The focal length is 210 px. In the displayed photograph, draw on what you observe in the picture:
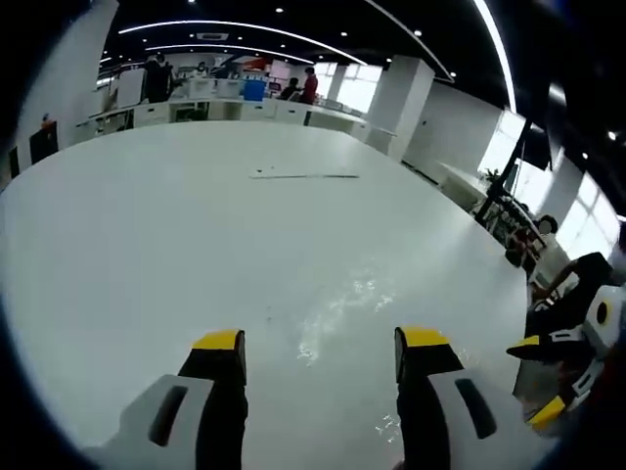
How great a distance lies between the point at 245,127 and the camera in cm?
70.5

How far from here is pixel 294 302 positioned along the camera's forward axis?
202 mm

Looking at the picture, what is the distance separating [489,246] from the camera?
19.79 inches

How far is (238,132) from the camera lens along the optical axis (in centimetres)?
62.4

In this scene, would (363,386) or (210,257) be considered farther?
(210,257)

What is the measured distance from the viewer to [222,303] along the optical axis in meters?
0.175

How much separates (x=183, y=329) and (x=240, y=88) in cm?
227.7

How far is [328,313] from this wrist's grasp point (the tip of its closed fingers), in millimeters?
82

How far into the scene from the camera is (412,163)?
417.8 cm

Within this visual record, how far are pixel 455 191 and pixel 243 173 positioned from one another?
2192mm

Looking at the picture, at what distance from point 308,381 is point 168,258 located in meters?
0.195

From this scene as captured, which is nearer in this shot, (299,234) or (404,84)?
(299,234)

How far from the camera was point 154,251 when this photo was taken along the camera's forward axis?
0.188 m

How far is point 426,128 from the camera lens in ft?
11.901

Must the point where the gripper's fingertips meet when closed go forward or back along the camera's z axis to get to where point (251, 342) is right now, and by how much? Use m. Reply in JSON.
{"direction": "forward", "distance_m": 0.031}

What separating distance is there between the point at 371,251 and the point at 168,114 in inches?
77.23

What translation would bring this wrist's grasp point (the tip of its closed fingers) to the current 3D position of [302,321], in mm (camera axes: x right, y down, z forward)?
(-13, 29, 63)

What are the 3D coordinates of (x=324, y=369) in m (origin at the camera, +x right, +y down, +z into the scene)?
(0.004, 0.113, 0.153)

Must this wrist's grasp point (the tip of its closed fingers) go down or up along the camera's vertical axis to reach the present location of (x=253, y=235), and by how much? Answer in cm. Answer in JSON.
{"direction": "up", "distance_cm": 5.4}

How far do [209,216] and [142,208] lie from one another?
12.5 centimetres

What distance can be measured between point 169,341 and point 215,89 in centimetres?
223.6

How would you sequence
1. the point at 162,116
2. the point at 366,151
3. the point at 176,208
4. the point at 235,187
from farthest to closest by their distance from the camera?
the point at 162,116 → the point at 366,151 → the point at 235,187 → the point at 176,208

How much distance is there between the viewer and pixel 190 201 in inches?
10.85

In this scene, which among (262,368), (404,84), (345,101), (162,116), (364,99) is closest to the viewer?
(262,368)

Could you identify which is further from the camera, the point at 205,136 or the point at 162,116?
the point at 162,116

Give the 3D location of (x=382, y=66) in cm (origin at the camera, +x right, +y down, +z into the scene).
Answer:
(146.3, -394.6, 334.5)

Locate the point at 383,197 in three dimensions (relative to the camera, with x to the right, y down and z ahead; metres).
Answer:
(0.160, -0.102, 0.488)
